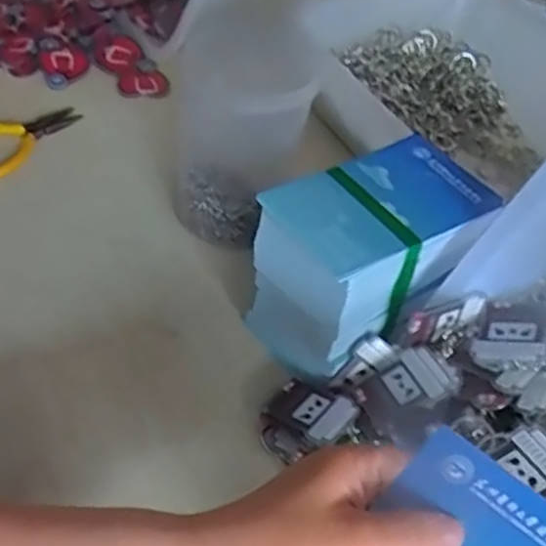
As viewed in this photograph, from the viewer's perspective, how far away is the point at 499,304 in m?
0.44

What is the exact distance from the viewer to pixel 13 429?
39.6cm

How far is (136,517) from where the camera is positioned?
0.26 metres

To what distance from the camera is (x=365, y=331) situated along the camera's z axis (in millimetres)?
441

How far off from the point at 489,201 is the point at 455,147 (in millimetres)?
245

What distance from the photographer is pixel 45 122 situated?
60.6 cm

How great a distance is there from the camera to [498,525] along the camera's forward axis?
10.63 inches

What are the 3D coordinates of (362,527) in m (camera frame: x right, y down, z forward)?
(0.035, 0.103, 0.255)

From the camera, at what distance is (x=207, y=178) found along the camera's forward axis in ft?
1.75

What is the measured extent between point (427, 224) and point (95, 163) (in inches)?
11.96

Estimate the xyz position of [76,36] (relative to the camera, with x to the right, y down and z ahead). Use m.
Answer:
(-0.211, -0.245, 0.699)

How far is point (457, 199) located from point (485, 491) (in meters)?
0.22

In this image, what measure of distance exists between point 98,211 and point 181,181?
0.08 metres

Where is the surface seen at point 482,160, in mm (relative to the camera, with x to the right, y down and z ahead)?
(192, -100, 688)

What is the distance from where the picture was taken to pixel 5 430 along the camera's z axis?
395 millimetres

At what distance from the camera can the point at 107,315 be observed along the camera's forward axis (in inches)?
18.09
